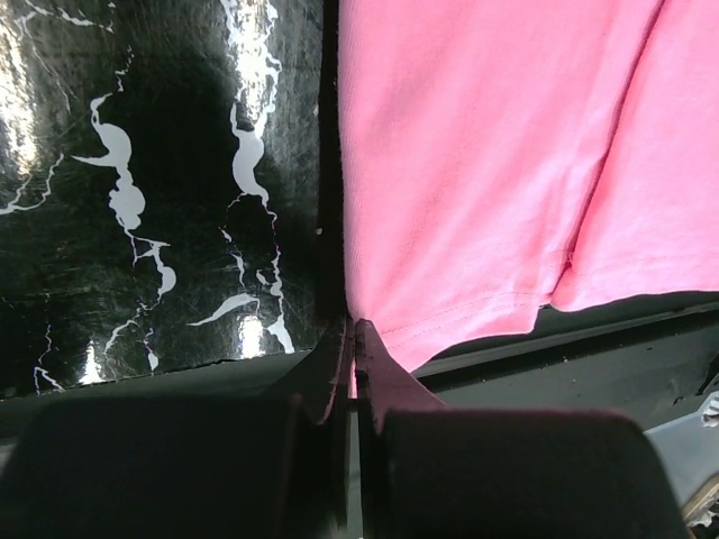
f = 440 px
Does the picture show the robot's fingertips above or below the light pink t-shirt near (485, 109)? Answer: below
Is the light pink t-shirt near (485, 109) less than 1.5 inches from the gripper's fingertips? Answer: no
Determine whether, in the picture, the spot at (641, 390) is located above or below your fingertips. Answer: below
